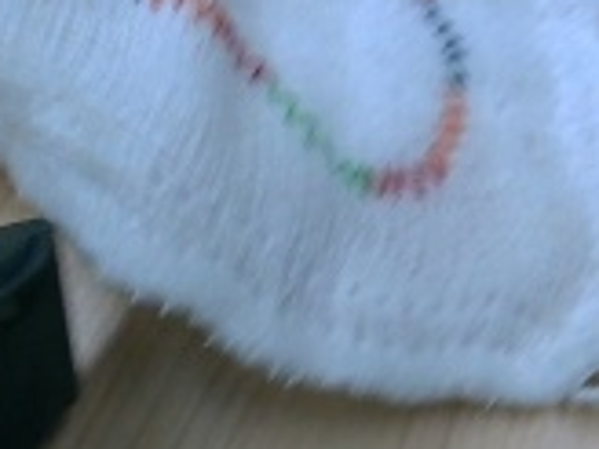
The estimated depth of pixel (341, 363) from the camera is 0.095 m.
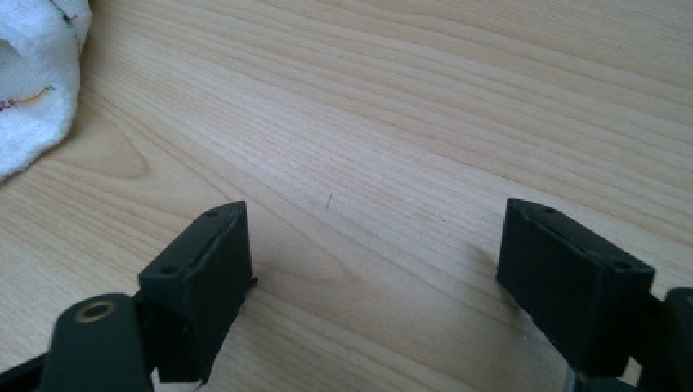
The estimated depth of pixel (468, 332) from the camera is 0.096 m.
